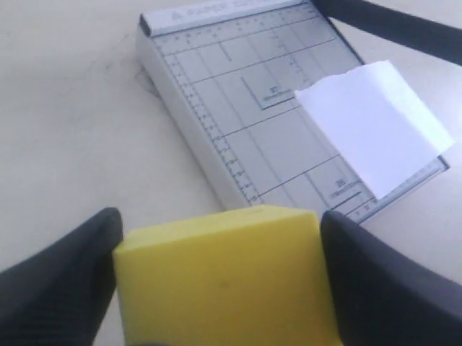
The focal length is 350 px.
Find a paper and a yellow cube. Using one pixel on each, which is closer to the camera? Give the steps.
Paper: at (377, 122), depth ≈ 29.4 cm
Yellow cube: at (234, 277), depth ≈ 9.6 cm
Depths: 9.6 < 29.4
Closer: yellow cube
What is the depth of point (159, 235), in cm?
11.1
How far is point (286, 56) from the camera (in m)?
0.308
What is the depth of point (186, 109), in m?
0.258
